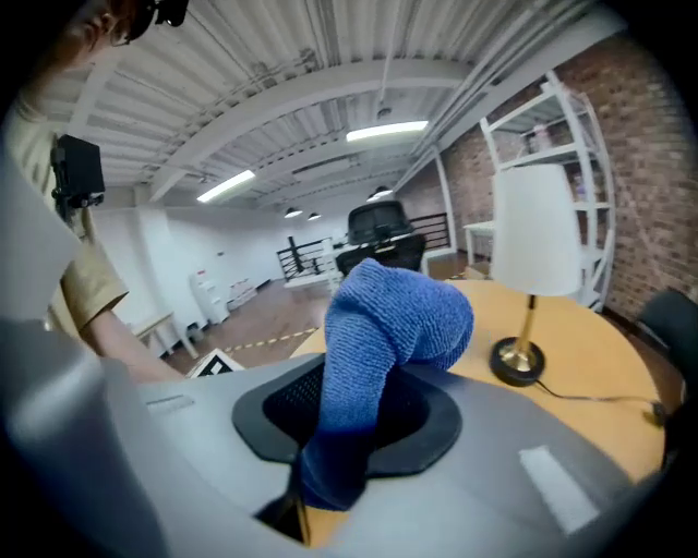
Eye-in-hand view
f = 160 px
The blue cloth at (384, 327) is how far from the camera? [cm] 6.8 cm
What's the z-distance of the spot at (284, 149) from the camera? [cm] 261.1 cm
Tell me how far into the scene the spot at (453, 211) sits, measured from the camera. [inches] 127.3 in
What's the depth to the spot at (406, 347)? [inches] 2.7 in
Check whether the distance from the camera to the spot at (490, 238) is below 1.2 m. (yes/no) no
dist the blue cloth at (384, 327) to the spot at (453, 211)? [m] 4.166 m
